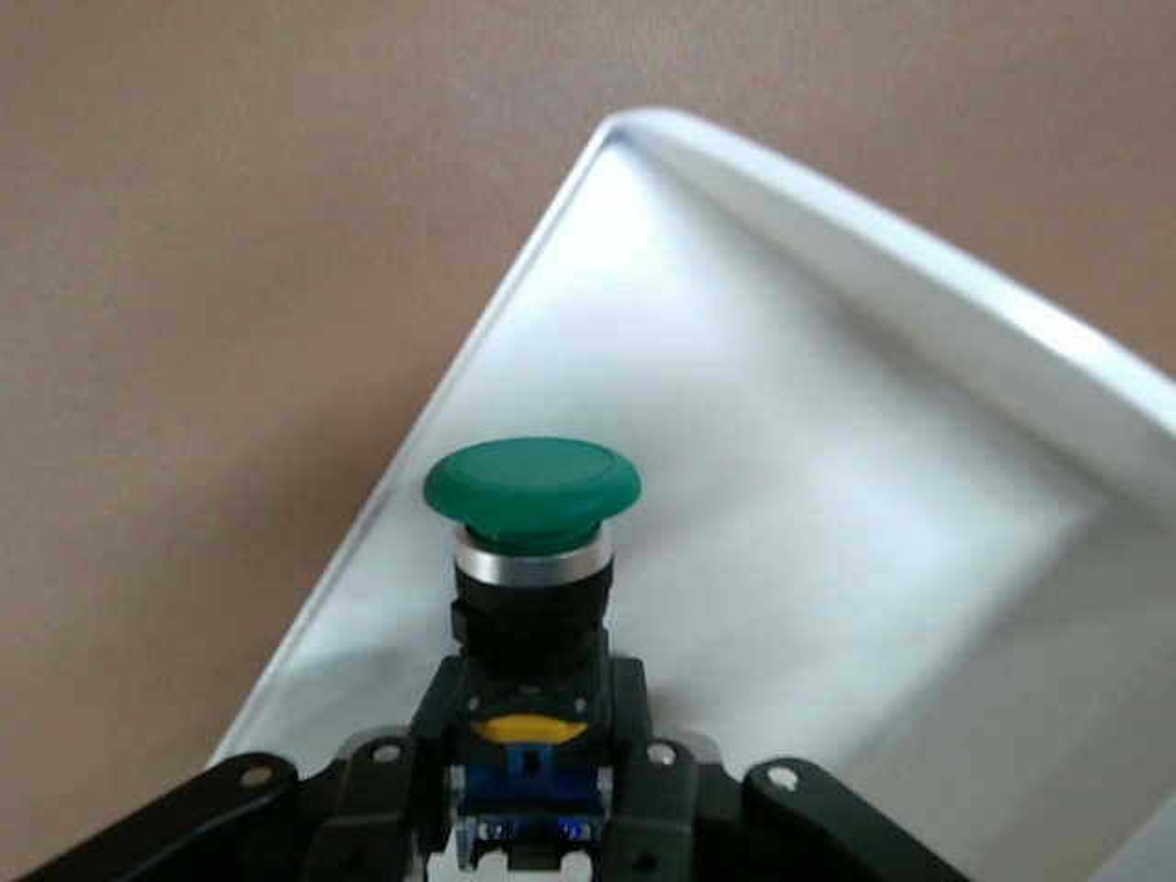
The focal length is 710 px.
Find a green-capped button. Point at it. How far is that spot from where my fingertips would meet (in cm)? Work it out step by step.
Where the fingertips would meet: at (545, 702), depth: about 16.4 cm
Green-capped button: at (537, 497), depth: about 11.3 cm
Forward = object depth - fingertip depth = 11.3 - 16.4 = -5.1 cm
Right of the fingertips: about 0.2 cm
Down from the fingertips: about -5.1 cm
Total distance = sqrt(forward^2 + right^2 + down^2) = sqrt((-5.1)^2 + 0.2^2 + (-5.1)^2) = 7.2 cm
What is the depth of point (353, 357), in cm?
22.6
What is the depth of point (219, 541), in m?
0.239
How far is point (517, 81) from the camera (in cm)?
20.7
